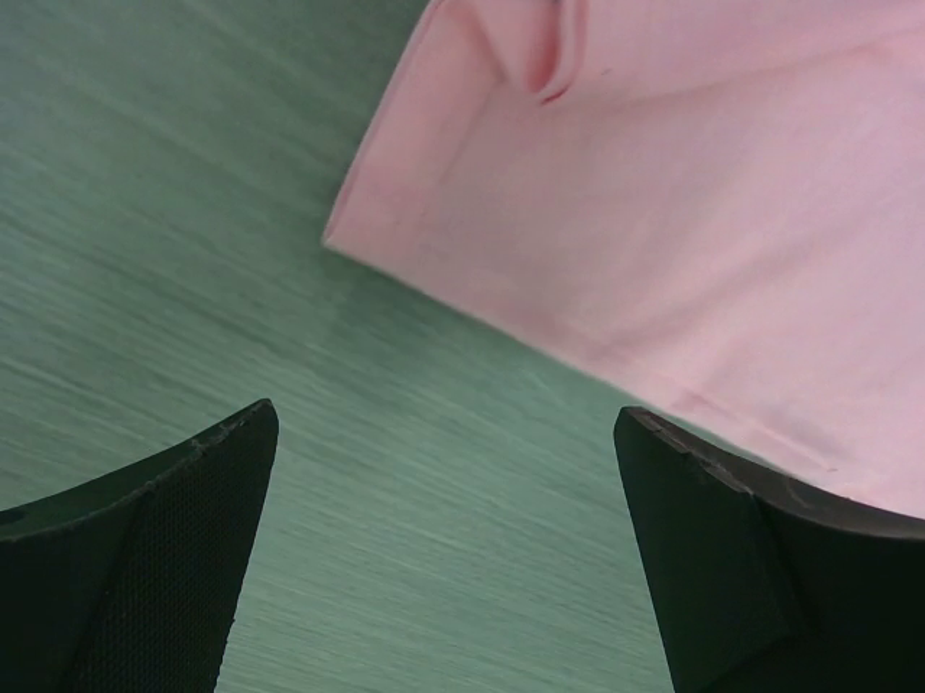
Quick one: is the salmon-pink cloth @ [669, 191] leftward of the tool tip? Reply YES or NO.
NO

How far forward of the tool tip is the salmon-pink cloth, along the tool axis? Tell me briefly.
I'd say 5.9 centimeters.

